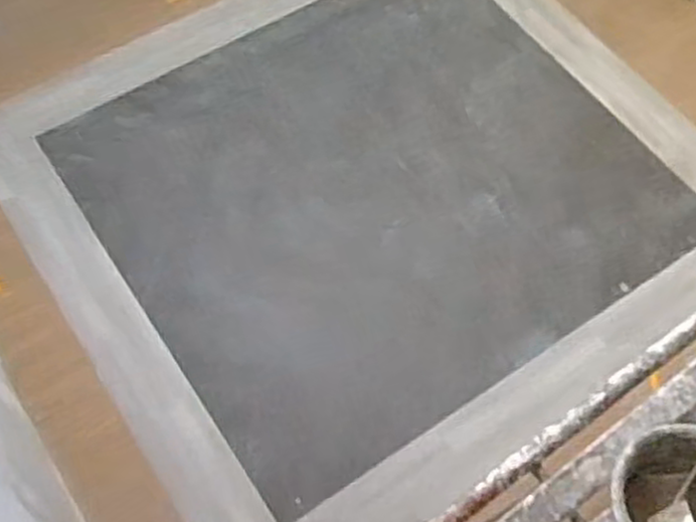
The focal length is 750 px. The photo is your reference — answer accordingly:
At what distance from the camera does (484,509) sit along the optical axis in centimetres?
133.6

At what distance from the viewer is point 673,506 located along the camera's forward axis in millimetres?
1198

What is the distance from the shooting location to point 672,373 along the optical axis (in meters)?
1.459

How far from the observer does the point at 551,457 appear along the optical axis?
1380 millimetres

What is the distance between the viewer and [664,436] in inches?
48.04

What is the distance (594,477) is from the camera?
1347 mm

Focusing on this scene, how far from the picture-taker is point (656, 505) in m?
1.197
